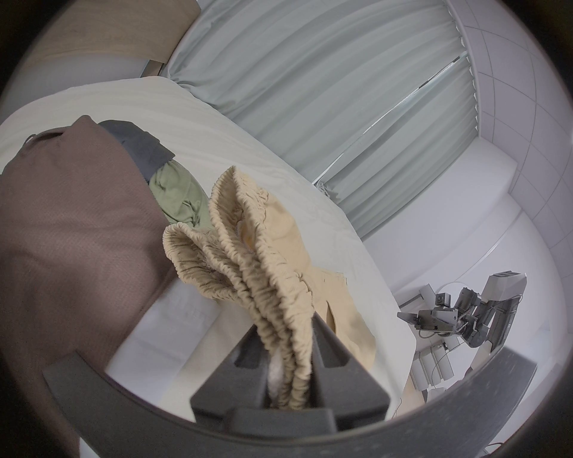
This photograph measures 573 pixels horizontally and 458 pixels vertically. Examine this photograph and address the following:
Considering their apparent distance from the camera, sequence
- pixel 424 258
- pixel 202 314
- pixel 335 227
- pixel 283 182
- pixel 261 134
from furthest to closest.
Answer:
pixel 424 258 → pixel 261 134 → pixel 335 227 → pixel 283 182 → pixel 202 314

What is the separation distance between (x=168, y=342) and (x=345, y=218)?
154.5cm

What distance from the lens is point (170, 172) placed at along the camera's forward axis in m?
0.18

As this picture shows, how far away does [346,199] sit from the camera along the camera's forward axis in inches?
64.98

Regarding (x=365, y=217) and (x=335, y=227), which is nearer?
(x=335, y=227)

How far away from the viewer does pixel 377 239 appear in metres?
2.01

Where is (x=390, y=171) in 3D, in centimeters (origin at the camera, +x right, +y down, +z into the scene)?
(112.6, -62.9, 141.3)

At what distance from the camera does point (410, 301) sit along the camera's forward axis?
5.792ft

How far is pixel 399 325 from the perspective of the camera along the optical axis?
24.81 inches

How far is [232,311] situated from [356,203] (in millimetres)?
1802

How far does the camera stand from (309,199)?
2.816ft

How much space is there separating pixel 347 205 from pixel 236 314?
1762mm

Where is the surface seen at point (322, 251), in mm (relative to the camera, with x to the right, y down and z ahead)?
(118, 73, 499)

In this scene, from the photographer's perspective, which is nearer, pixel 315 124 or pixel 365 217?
pixel 315 124

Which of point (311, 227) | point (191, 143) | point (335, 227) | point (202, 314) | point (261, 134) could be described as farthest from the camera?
point (261, 134)

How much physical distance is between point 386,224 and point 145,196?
2414 mm

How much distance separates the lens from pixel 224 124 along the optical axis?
2.236 ft

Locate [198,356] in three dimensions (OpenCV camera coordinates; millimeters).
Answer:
(-89, 130, 116)

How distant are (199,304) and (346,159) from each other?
1.47m

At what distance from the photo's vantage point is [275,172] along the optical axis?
712 mm

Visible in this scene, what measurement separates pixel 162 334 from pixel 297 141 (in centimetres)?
126.2

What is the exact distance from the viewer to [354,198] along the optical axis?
64.46 inches

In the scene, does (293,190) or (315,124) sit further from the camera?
(315,124)
